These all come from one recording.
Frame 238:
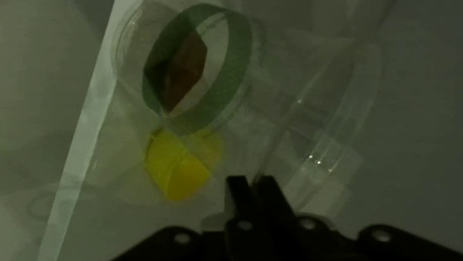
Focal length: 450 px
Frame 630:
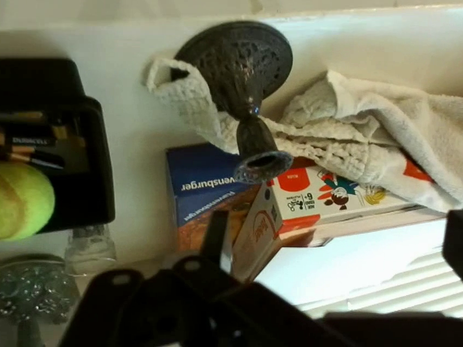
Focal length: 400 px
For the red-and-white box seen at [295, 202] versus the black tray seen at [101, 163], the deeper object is the red-and-white box.
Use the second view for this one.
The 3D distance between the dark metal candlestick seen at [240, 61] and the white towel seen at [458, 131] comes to 8.7 in.
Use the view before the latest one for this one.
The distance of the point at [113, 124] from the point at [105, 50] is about 1.8 in.
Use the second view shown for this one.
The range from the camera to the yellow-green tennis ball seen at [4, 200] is 11.7 in.
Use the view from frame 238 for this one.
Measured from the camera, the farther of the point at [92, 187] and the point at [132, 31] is the point at [92, 187].
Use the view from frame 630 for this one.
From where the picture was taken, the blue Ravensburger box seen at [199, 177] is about 14.2 in away.
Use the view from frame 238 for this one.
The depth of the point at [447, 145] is 20.7 in.
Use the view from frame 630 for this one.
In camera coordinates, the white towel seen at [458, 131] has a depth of 14.0 in.
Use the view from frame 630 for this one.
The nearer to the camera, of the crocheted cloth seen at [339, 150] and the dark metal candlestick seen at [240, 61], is the dark metal candlestick.
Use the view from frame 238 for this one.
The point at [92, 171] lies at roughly 10.9 in from the camera.
